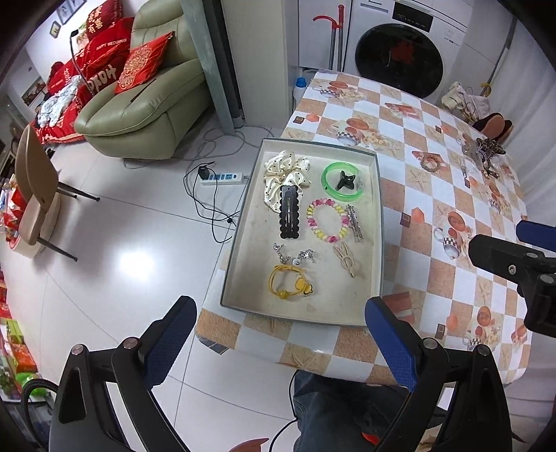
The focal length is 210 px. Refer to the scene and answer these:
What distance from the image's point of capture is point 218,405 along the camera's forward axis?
681 mm

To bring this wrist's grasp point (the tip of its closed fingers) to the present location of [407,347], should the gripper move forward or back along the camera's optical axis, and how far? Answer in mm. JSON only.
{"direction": "back", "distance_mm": 66}

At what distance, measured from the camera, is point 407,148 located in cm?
39.1

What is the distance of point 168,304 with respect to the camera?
0.853 metres

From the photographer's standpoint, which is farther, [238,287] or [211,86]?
[211,86]

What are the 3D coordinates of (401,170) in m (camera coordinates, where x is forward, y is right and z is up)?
(0.370, 0.246, 0.136)

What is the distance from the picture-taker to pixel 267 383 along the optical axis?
0.722m

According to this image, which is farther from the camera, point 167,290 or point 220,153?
point 220,153

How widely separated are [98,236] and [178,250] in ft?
2.138

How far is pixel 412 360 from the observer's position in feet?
0.193

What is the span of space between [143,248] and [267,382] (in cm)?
86.7

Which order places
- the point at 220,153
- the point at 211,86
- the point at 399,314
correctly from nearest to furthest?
the point at 399,314 → the point at 211,86 → the point at 220,153

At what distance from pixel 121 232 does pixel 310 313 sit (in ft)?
3.891

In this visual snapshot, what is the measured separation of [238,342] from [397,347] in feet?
0.827

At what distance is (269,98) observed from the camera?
971 mm

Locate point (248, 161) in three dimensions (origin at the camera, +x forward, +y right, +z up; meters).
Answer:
(1.090, -0.172, 0.405)

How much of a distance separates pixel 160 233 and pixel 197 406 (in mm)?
851

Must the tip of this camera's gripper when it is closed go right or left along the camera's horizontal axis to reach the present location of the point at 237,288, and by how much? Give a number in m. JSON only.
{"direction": "left", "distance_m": 0.061}

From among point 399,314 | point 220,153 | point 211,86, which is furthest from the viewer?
point 220,153

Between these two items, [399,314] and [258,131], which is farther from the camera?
[258,131]

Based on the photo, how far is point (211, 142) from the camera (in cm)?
115.8

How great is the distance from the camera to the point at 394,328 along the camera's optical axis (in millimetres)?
78

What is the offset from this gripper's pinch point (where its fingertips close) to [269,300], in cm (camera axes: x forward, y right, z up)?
(16.1, -1.6, -5.3)

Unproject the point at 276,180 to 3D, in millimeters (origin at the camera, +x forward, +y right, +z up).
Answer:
(335, -7, 90)

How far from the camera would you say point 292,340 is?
27.1 centimetres

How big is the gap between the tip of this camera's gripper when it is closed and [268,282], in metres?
0.167

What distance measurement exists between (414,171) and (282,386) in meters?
0.857
